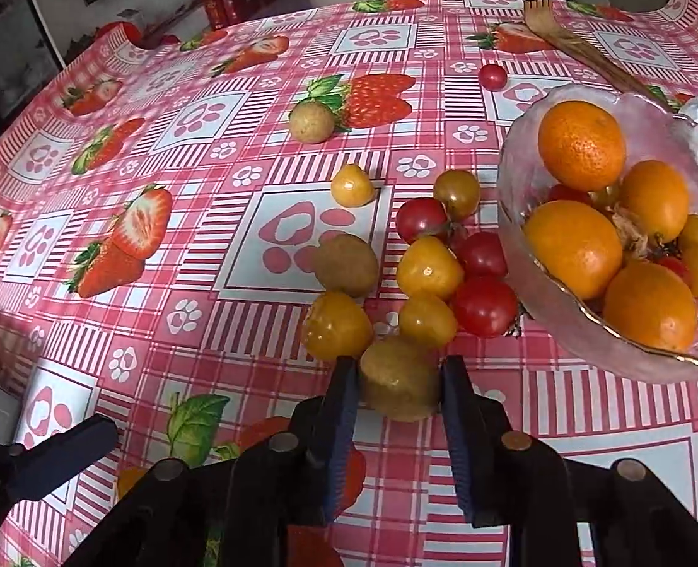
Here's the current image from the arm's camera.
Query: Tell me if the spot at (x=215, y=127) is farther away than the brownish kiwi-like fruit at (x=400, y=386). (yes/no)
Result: Yes
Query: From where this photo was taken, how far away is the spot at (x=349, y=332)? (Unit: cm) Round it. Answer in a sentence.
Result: The camera is separated from the spot at (x=349, y=332) by 13cm.
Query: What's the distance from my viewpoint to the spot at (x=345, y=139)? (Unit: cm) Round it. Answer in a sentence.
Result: The spot at (x=345, y=139) sits 22cm from the camera.
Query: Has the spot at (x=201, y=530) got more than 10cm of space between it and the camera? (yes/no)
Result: No
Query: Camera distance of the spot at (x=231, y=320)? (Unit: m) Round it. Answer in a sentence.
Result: In this image, the depth of the spot at (x=231, y=320) is roughly 0.16m.
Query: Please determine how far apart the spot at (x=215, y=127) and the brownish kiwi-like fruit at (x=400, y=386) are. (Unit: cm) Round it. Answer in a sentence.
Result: Between the spot at (x=215, y=127) and the brownish kiwi-like fruit at (x=400, y=386), the distance is 24cm.
